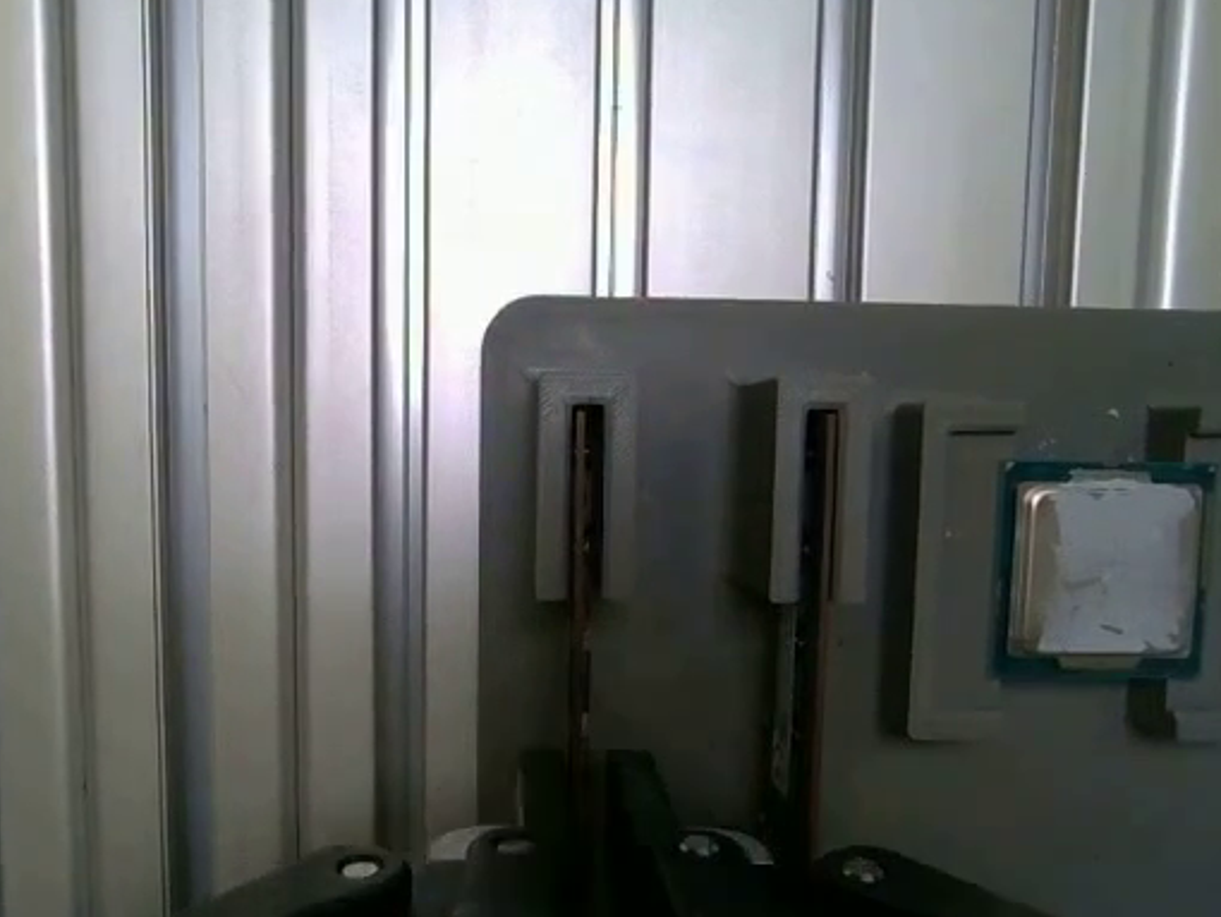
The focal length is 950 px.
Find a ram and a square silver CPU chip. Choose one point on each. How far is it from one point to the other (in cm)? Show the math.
Ram: pixel (582, 554), depth ≈ 15.3 cm
Square silver CPU chip: pixel (1104, 568), depth ≈ 15.5 cm
Difference in the image plane ≈ 8.7 cm
Depth difference = 15.5 - 15.3 = 0.2 cm
Straight-line distance = sqrt(difference in the image plane^2 + depth difference^2) = sqrt(8.7^2 + 0.2^2) = 8.7 cm
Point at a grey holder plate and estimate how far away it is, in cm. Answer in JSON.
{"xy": [688, 398], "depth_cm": 16.1}
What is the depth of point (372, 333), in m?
0.168
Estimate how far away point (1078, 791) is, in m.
0.171
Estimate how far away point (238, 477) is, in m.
0.170
